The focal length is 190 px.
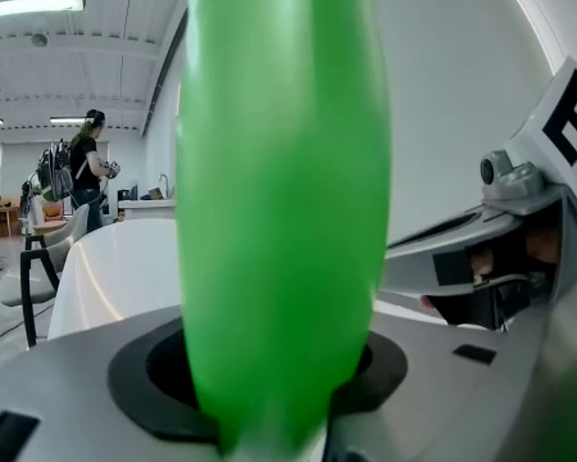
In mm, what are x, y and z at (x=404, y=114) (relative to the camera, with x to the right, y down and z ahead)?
(344, -315, 466)

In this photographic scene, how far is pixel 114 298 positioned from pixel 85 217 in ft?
2.10

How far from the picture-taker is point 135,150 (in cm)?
361.2

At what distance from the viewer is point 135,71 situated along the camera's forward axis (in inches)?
69.14

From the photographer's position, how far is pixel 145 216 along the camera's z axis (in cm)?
109.7

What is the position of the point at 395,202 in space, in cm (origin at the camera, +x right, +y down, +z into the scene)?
(31.4, -7.7, 54.1)

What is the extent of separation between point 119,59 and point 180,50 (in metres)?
1.05

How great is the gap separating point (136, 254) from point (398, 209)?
0.96 metres

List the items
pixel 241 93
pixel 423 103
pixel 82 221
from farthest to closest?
1. pixel 82 221
2. pixel 423 103
3. pixel 241 93

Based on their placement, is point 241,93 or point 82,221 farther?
point 82,221

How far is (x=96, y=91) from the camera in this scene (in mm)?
1857

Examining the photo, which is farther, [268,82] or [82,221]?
[82,221]

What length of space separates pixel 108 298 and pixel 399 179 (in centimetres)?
89.5

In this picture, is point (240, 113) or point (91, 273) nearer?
point (240, 113)

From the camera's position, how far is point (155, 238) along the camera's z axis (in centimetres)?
80.6

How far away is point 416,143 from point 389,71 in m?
0.24

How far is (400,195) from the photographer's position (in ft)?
1.73

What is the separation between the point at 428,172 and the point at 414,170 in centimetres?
3.9

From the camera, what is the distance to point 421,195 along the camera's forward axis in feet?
1.60

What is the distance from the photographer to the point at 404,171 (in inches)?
19.94

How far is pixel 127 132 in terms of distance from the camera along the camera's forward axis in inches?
134.02

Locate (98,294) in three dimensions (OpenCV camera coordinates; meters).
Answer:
(-0.531, 0.206, 0.391)

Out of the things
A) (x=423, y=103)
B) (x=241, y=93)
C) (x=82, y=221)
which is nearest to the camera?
(x=241, y=93)
